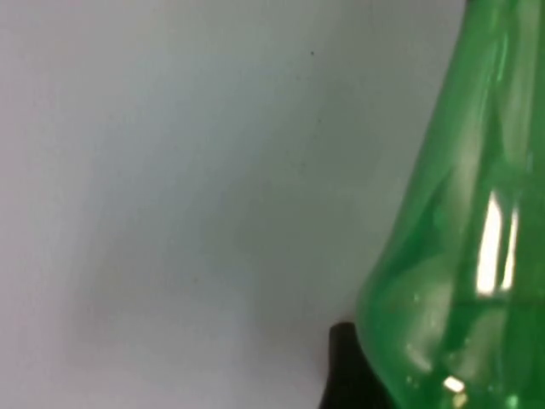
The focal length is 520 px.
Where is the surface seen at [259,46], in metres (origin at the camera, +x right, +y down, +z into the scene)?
(-0.003, -0.036, 0.107)

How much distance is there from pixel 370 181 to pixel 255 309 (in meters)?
0.039

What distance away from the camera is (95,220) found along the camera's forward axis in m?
0.115

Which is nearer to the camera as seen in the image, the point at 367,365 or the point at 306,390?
the point at 367,365

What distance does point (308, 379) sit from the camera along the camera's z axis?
0.395 feet

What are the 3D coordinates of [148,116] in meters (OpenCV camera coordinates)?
(-0.026, -0.022, 0.110)

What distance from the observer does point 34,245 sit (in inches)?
4.59

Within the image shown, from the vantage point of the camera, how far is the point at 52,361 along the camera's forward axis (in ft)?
0.402

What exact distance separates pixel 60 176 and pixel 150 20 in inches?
1.51

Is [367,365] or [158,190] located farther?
[158,190]

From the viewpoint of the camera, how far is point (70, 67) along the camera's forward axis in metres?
0.108

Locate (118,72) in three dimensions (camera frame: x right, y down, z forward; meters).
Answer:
(-0.032, -0.030, 0.108)

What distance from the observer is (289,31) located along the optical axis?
107mm

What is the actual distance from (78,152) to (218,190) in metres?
0.031

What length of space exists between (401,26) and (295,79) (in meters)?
0.024

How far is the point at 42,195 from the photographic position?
0.114 metres

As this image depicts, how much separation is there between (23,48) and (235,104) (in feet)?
0.146

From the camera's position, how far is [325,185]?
0.114m

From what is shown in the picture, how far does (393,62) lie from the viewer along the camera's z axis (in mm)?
108

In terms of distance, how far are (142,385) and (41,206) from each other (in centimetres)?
4.8
